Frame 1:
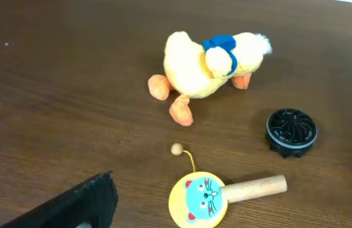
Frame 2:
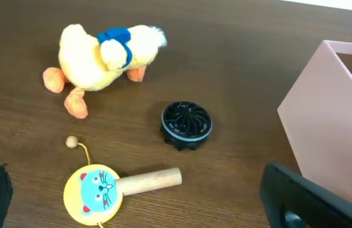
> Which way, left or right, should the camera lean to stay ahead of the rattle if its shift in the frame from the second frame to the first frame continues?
right
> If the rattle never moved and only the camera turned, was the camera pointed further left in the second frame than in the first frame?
no
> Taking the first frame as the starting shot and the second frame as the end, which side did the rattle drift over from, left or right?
right
